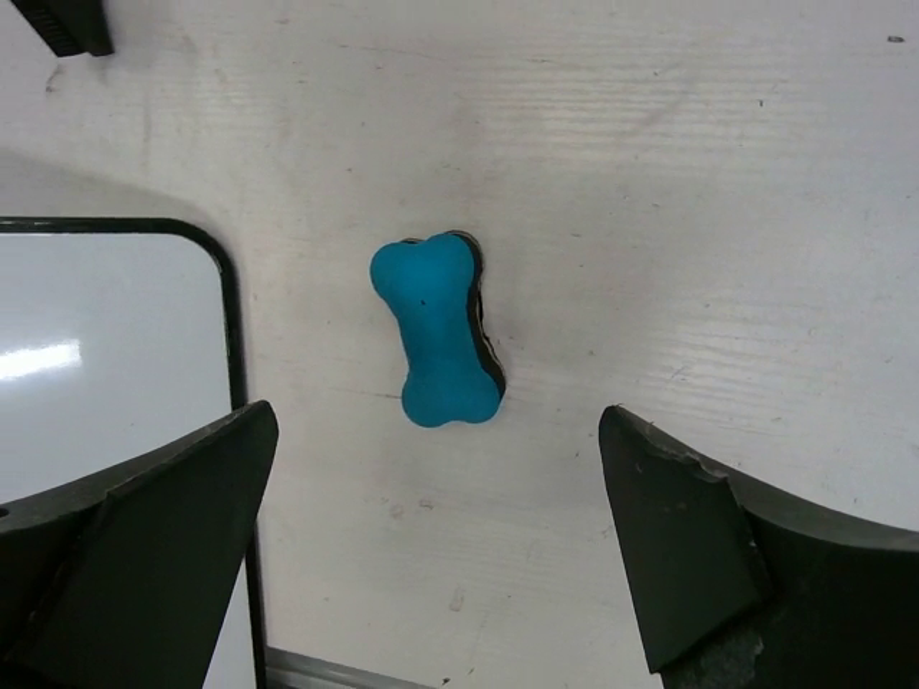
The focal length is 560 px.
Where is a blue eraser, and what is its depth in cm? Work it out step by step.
Pixel: (438, 330)
Opposite edges: (421, 239), (456, 421)
Size in pixels = √((456 − 421)² + (421 − 239)²) = 185 px
Real size ≈ 7.0 cm
Distance from the camera = focal length × real size / size in pixels = 560 × 7.0 / 185 = 21.2 cm
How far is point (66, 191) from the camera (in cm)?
24.8
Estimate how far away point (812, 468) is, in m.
0.215
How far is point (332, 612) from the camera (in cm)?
28.7
